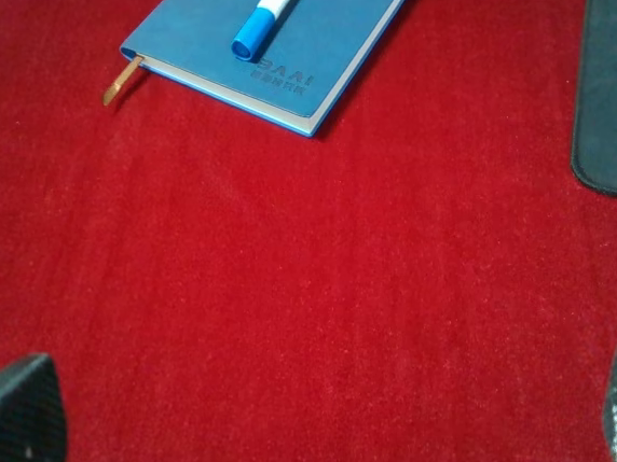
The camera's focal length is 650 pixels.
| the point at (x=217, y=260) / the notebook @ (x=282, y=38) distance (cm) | 17.4 |
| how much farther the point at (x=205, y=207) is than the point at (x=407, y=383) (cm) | 7.7 |
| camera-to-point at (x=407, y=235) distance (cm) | 41.2 |
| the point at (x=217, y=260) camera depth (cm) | 41.0 |
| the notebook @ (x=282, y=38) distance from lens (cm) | 47.4 |
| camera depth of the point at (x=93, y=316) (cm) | 39.3 |
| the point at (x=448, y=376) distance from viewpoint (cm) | 35.7 |
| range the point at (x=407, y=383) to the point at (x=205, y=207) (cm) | 17.4 |
